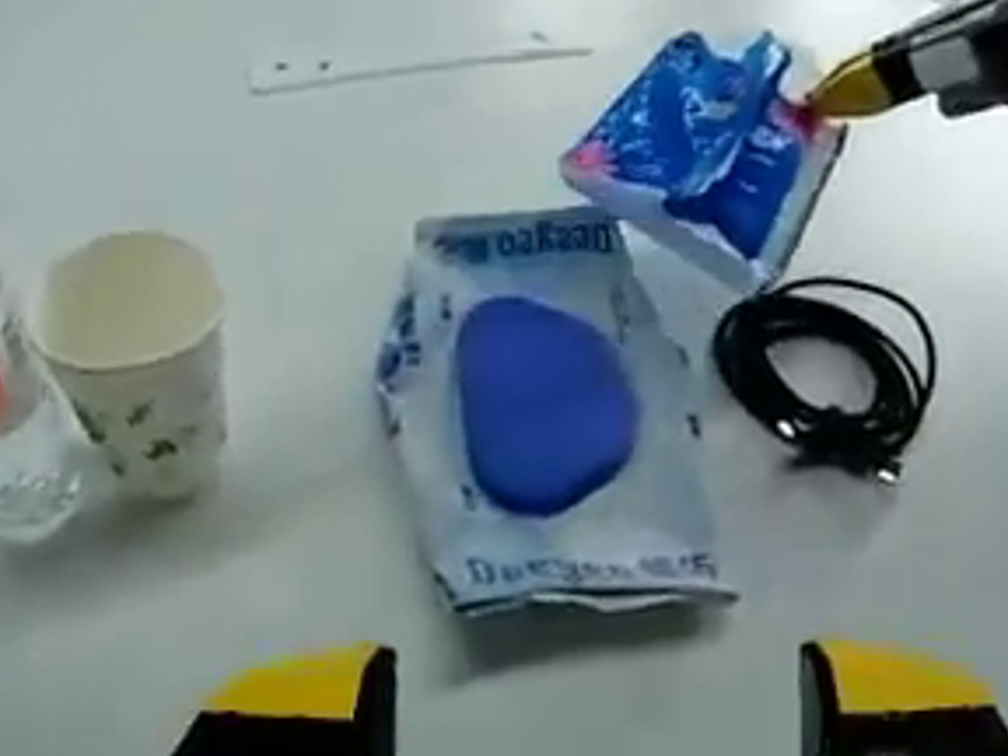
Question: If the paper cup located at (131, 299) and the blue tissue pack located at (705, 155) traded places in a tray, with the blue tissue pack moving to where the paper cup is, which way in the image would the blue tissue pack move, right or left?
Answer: left

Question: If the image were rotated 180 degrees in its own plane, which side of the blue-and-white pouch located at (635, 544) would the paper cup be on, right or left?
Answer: right

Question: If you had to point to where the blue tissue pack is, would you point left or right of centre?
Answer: right

